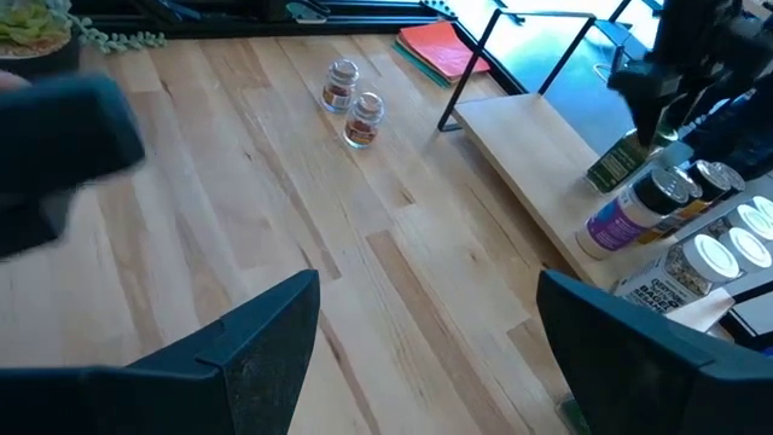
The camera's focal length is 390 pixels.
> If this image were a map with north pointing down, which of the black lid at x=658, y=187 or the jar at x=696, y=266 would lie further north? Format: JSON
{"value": "the jar"}
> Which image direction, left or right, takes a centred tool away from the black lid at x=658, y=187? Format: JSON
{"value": "left"}
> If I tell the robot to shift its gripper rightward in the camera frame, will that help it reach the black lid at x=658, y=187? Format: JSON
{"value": "yes"}
